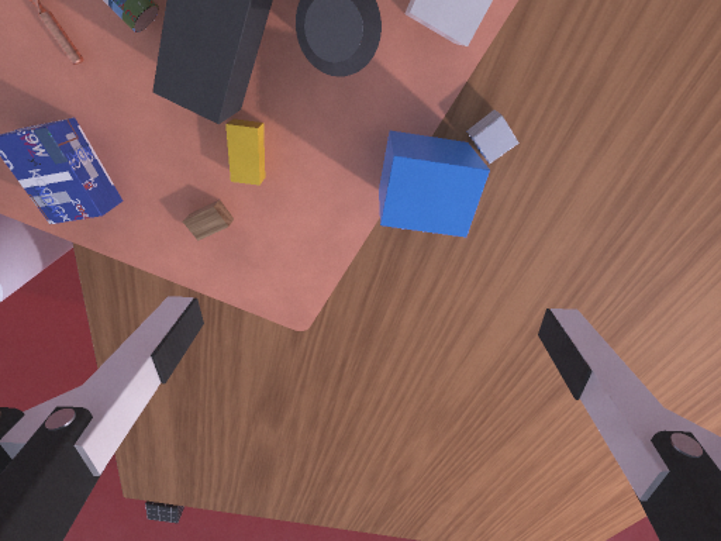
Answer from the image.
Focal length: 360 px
Input: If I'm looking through this camera, how far away is the block seen at (430,183) (cm)?
Output: 26.9
Input: Depth estimate for the box seen at (59,171), please. In cm, please.
Output: 31.1
Input: Which one's further back, the spot at (473,193) or the bottle seen at (338,34)?
Output: spot at (473,193)
